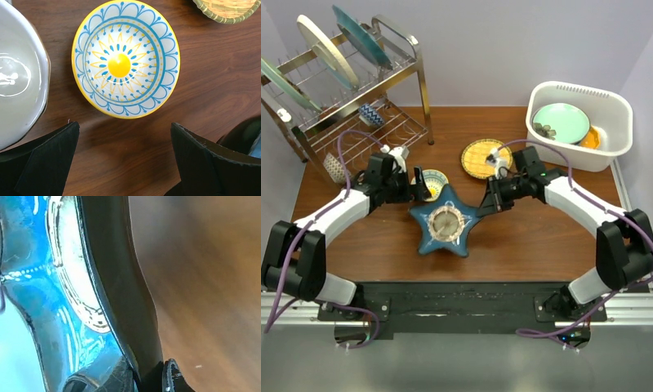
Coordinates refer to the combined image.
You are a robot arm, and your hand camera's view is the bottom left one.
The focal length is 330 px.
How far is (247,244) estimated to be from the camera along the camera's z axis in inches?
8.98

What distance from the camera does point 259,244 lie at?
221mm

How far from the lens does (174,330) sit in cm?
29.3

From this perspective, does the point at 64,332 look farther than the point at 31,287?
No

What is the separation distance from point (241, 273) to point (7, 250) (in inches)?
6.93

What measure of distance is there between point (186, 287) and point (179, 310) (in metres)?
0.023

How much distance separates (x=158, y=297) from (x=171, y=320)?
0.080 feet

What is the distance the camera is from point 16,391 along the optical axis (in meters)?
0.615

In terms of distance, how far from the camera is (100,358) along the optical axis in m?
0.179

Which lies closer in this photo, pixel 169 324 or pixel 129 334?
pixel 129 334

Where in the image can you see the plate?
[58,252]

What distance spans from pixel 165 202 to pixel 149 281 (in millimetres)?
73

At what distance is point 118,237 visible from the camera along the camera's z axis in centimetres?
14.0

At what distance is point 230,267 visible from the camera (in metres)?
0.241

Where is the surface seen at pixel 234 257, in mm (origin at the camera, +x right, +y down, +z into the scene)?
(77, -27, 238)

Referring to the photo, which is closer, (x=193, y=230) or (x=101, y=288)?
(x=101, y=288)

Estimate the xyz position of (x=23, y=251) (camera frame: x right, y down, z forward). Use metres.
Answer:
(-0.079, -0.031, 0.250)

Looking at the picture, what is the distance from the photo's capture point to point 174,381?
105 millimetres
